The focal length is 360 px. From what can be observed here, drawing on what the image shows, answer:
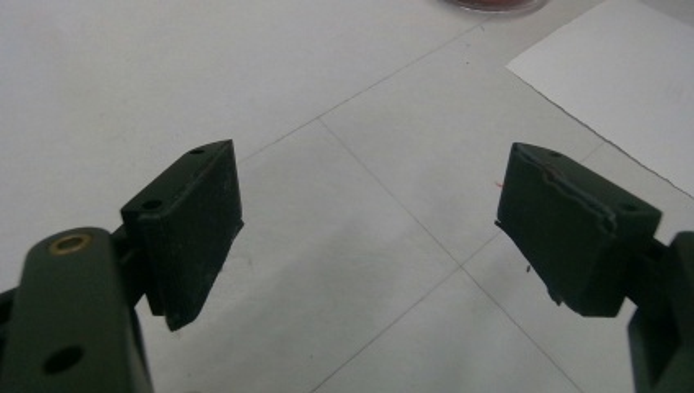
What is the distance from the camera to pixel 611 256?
0.068m

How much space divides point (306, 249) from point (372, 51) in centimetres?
11.6

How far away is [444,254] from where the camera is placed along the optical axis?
5.16 inches

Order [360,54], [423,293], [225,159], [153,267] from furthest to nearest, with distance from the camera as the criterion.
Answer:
[360,54]
[423,293]
[225,159]
[153,267]

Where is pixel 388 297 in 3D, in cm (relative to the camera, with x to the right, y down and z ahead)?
(1.5, 3.5, 12.4)

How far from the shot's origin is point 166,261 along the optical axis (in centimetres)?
6.9

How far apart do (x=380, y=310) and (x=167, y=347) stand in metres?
0.072

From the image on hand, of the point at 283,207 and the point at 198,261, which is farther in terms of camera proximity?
the point at 283,207

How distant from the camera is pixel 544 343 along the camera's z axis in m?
0.115

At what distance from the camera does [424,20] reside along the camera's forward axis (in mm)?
201

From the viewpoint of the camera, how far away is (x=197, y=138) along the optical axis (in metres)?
0.161

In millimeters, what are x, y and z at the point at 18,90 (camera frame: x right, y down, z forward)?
(-165, -53, 178)

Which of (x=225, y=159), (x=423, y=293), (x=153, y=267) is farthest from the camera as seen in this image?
(x=423, y=293)

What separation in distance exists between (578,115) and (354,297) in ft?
0.438

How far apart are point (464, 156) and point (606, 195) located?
3.28 inches

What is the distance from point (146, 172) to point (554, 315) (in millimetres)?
168

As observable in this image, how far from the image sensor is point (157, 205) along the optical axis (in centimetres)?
7.1

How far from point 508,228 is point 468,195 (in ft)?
0.144

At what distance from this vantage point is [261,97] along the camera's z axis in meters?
0.173

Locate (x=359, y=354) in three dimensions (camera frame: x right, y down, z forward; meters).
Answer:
(0.005, 0.051, 0.114)

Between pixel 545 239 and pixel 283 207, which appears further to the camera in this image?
pixel 283 207

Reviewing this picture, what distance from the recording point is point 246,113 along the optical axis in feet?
0.551

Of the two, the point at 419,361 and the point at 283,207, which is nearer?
the point at 419,361
